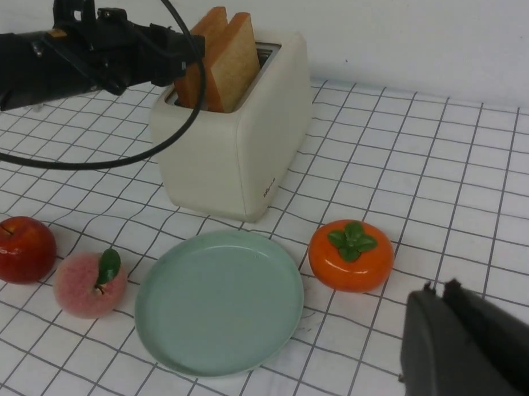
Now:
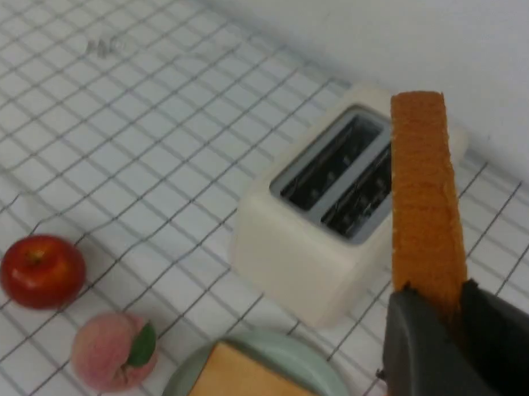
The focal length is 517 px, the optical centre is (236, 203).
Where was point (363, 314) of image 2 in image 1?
[286, 205]
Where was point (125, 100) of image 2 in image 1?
[64, 132]
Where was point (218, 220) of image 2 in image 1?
[157, 185]
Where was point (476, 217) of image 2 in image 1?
[356, 118]
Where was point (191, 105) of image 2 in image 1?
[117, 118]
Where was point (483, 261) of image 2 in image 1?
[370, 144]
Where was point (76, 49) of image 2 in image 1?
[16, 113]
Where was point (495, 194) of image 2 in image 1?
[367, 99]
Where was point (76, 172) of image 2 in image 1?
[35, 189]
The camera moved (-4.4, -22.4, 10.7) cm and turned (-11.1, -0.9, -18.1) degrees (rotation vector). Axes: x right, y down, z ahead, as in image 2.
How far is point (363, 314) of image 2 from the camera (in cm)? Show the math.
In image 1: (286, 205)
Lens distortion: small
Without the rotation = (286, 205) rotated by (11.1, 0.9, 18.1) degrees = (308, 122)
Parallax in y = 122 − 314 = -192 px
Pixels from centre = 122 − 203 = -81 px
Depth = (focal length × move down − pixels from centre × move ahead) / parallax = (517 × (-22.4) − (-81) × 10.7) / (-192) = (-11580.8 − (-866.7)) / (-192) = -10714.1 / (-192) = 55.8 cm
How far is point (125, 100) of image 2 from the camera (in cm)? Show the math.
In image 1: (64, 132)
Lens distortion: small
Without the rotation = (64, 132) rotated by (11.1, 0.9, 18.1) degrees = (112, -25)
Parallax in y = -25 − 100 = -125 px
Pixels from centre = -25 − 203 = -228 px
Depth = (focal length × move down − pixels from centre × move ahead) / parallax = (517 × (-22.4) − (-228) × 10.7) / (-125) = (-11580.8 − (-2439.6)) / (-125) = -9141.2 / (-125) = 73.1 cm
